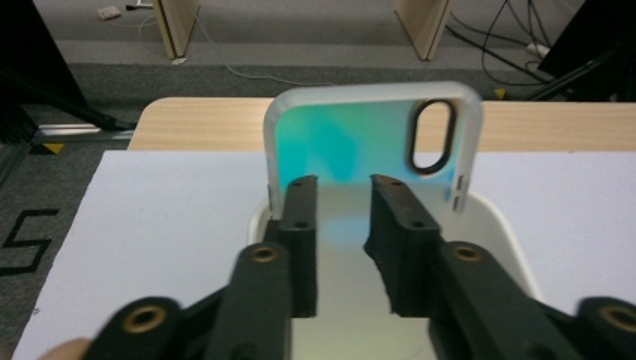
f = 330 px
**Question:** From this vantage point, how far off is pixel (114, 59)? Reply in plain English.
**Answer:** The camera is 54.8in from pixel (114, 59).

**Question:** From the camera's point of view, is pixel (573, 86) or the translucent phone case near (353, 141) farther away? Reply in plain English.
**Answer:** Pixel (573, 86) is further.

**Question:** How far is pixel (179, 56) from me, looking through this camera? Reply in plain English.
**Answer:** Close to 56.9in.

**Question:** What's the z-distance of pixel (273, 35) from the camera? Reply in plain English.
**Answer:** I'd estimate 65.4in.

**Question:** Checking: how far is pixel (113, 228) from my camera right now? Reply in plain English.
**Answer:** It's roughly 8.5in from the lens.

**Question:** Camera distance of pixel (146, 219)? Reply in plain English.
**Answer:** Approximately 8.7in.

